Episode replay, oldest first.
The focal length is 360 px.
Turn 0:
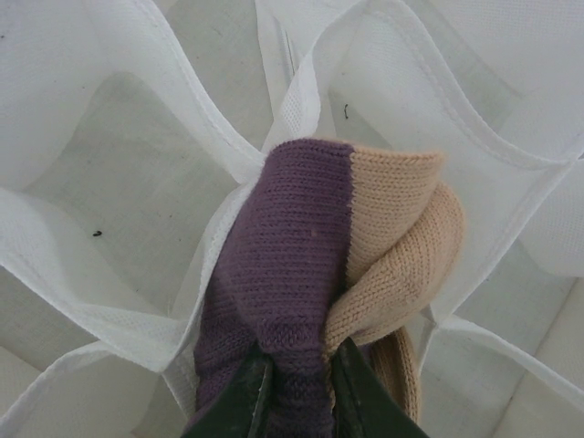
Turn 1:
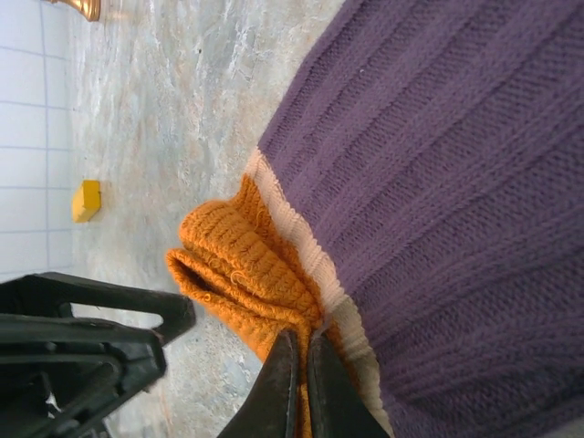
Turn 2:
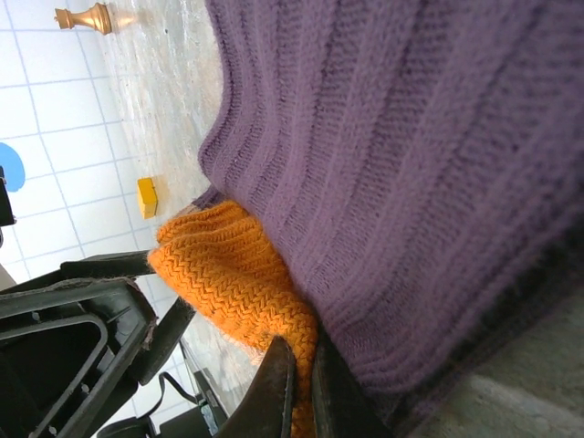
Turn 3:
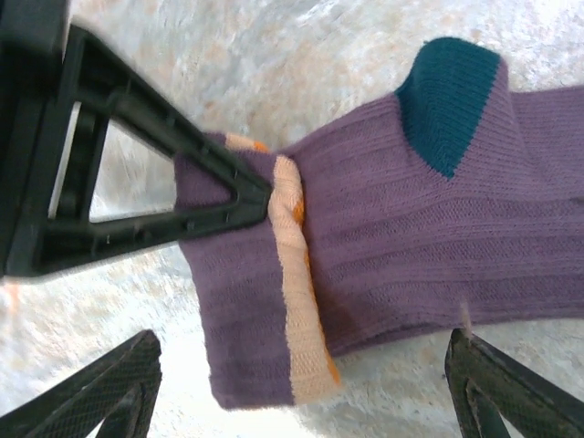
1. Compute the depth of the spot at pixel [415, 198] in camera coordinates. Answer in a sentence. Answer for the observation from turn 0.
The estimated depth of the spot at pixel [415, 198] from the camera is 0.081 m.
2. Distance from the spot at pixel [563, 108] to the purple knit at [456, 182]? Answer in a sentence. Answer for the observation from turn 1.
The distance from the purple knit at [456, 182] to the spot at pixel [563, 108] is 0.018 m.
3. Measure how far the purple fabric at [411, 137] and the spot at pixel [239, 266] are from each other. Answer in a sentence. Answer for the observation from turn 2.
Between the purple fabric at [411, 137] and the spot at pixel [239, 266], the distance is 0.060 m.
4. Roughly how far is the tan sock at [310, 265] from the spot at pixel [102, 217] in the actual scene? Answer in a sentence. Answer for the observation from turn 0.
In the real scene, the tan sock at [310, 265] and the spot at pixel [102, 217] are separated by 0.111 m, point to point.
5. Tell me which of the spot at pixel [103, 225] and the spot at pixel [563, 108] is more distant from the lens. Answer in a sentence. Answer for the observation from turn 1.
Of the spot at pixel [103, 225] and the spot at pixel [563, 108], the one sitting further away is the spot at pixel [103, 225].
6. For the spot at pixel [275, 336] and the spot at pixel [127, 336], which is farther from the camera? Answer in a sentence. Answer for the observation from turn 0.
For the spot at pixel [275, 336] versus the spot at pixel [127, 336], the deeper object is the spot at pixel [127, 336].
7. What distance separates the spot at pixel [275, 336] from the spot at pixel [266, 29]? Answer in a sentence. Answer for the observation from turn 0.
The spot at pixel [275, 336] and the spot at pixel [266, 29] sit about 0.151 m from each other.
